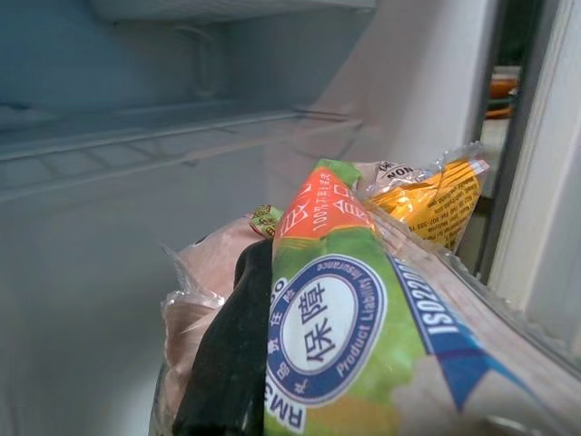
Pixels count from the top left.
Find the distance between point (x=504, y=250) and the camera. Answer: approx. 13.3 in
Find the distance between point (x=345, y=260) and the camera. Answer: approx. 2.5 in
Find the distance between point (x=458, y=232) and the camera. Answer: approx. 4.2 in
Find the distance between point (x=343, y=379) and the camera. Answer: approx. 2.3 in
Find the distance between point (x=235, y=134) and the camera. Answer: approx. 13.8 in
